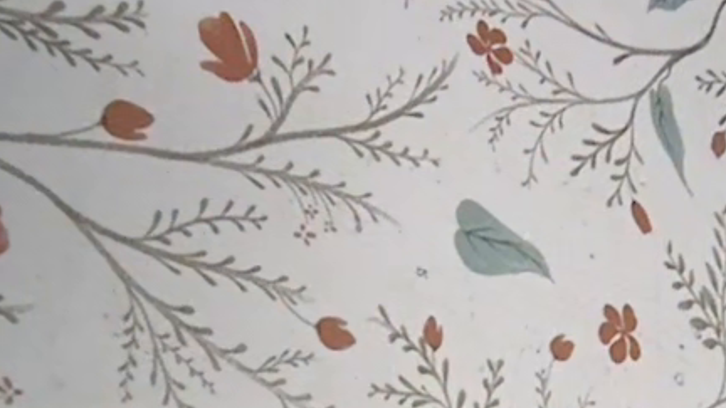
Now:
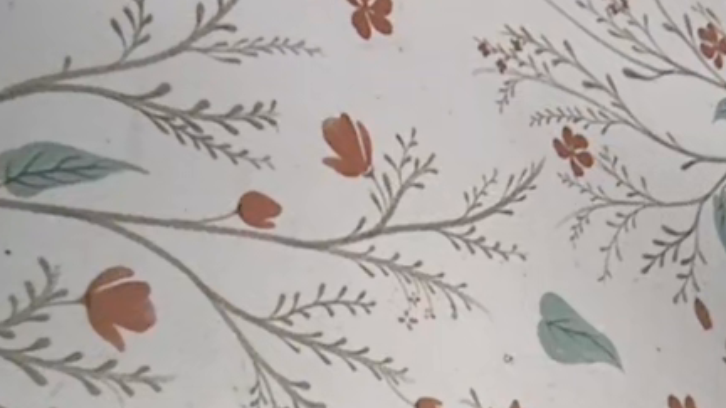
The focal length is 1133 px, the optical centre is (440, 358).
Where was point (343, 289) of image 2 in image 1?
[229, 204]
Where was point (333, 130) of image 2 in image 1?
[212, 31]
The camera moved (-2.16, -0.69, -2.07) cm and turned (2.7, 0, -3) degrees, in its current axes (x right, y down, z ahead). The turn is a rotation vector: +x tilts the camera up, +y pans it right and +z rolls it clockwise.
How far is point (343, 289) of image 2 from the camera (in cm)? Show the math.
Same point in image 1: (229, 204)
Lens distortion: small, but non-square pixels can throw off triangulation
Estimated depth ≈ 26.7 cm
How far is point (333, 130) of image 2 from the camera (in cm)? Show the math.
Same point in image 1: (212, 31)
Lens distortion: small, but non-square pixels can throw off triangulation
Estimated depth ≈ 27.6 cm
